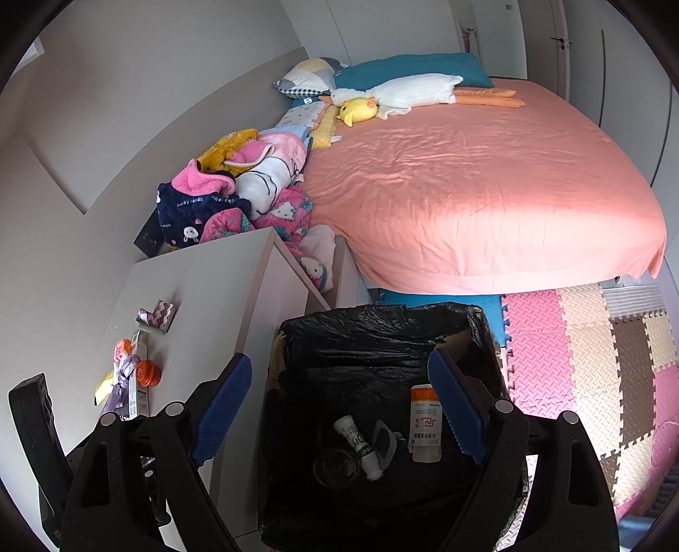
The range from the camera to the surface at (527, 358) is 30.9 in.
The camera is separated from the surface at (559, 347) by 29.3 in.
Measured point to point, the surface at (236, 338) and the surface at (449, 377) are 11.3 in apart.
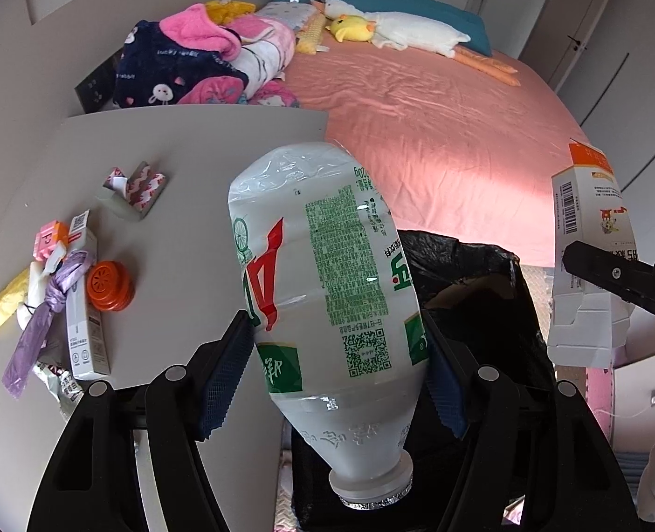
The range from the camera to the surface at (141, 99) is 15.4 in.
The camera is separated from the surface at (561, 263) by 4.9 in.
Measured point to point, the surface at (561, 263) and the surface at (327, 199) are 5.5 in apart.
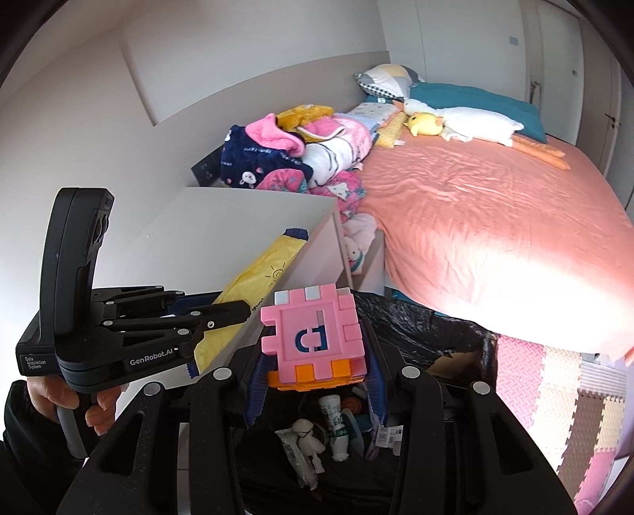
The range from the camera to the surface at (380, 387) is 2.8 in.
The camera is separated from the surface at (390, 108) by 48.9 in.
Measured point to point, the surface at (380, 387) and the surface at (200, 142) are 30.9 in apart.
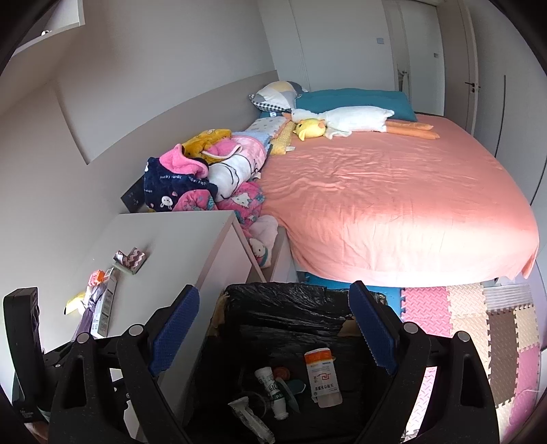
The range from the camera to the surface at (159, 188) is 24.7 in.
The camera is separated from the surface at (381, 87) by 78.9 in.
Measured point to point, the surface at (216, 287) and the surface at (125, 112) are 28.9 in apart.
